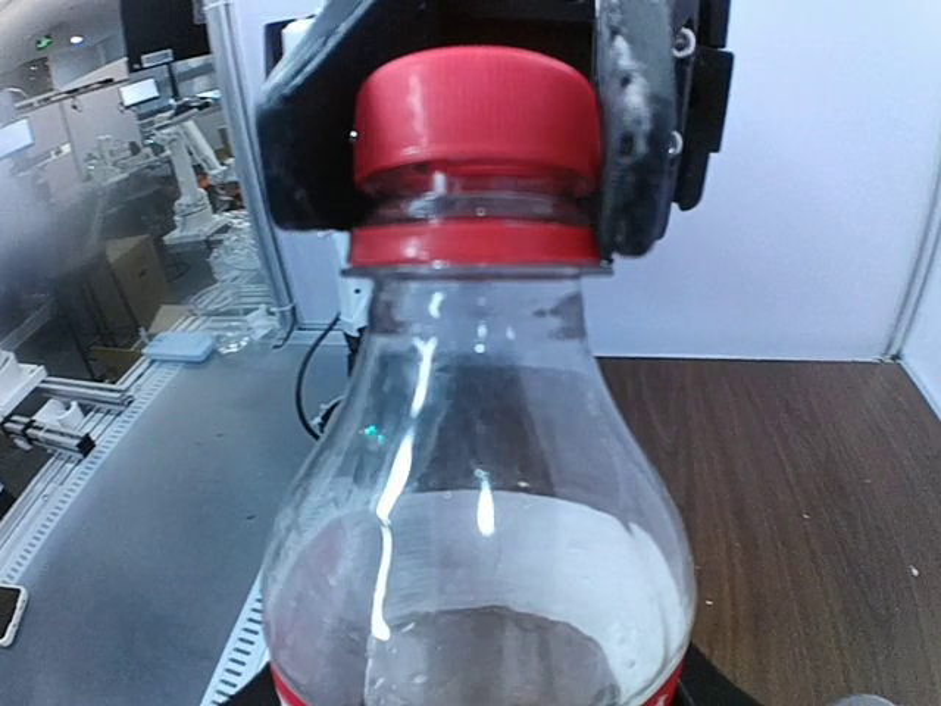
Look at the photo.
1. what in-plane offset gets the end effector aligned with the red cap seen at (456,103) in the wrist cam view
Use cm. Use a full sentence.
Lining up the fingers on the red cap seen at (456,103) means moving them 0.4cm to the left and 9.2cm up.
2. Shift the hand to face the bottle seen at (478,544): how much over and up or down, in cm? Use a full sentence.
The in-plane displacement between the gripper axis and the bottle seen at (478,544) amounts to 0.1cm to the left and 4.1cm up.
